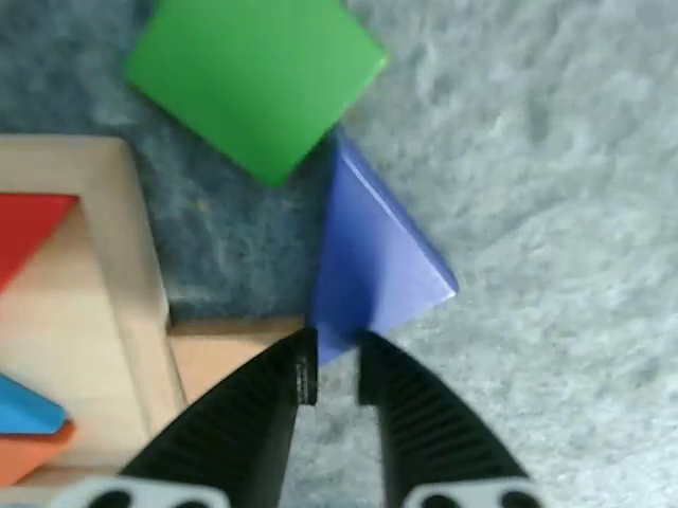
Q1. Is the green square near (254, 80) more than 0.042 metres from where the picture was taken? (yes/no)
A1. Yes

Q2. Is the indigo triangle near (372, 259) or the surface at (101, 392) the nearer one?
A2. The indigo triangle near (372, 259)

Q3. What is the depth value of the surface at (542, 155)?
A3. 0.104 metres

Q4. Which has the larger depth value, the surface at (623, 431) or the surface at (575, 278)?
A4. The surface at (623, 431)

